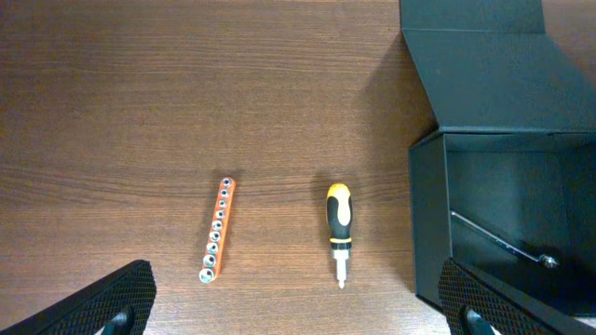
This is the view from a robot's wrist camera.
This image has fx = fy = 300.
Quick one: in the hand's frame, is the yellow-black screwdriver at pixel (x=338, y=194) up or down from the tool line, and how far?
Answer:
Down by 10.7 cm.
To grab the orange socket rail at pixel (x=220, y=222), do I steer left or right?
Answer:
Left.
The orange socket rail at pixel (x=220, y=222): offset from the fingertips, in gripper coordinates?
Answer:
Left by 9.1 cm; down by 13.8 cm; forward by 21.5 cm.
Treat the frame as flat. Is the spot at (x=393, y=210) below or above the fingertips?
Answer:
Above.
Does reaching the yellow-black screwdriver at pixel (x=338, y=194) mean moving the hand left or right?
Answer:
Right.
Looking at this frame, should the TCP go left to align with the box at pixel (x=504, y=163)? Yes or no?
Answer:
No.
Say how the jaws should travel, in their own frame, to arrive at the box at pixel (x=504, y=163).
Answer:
Right by 26.4 cm; down by 9.2 cm; forward by 27.9 cm.
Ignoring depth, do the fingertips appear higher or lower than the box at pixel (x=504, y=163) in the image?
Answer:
Lower.
